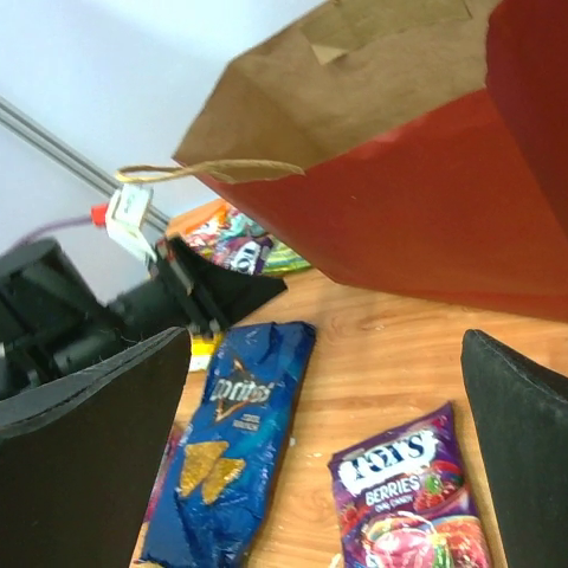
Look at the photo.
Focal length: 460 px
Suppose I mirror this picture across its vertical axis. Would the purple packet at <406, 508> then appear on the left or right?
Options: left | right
left
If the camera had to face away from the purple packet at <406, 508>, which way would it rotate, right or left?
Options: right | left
left
